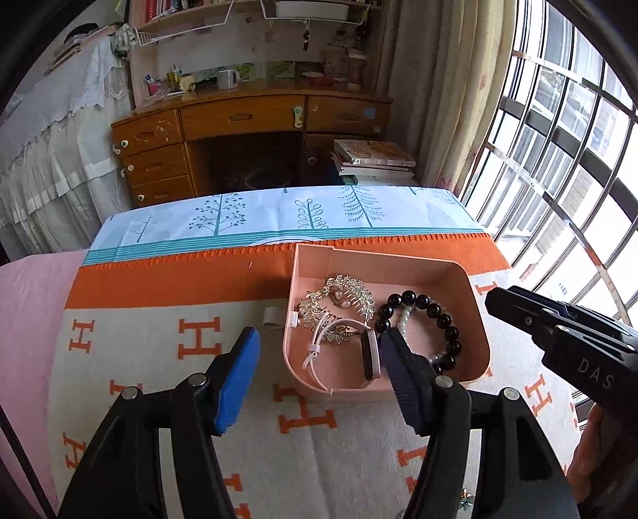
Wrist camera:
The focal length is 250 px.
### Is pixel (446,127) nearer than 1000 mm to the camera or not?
yep

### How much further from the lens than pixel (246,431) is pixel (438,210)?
214 mm

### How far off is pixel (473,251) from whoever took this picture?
310 mm

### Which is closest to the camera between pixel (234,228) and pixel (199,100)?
pixel (234,228)

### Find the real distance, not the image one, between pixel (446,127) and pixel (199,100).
845 mm

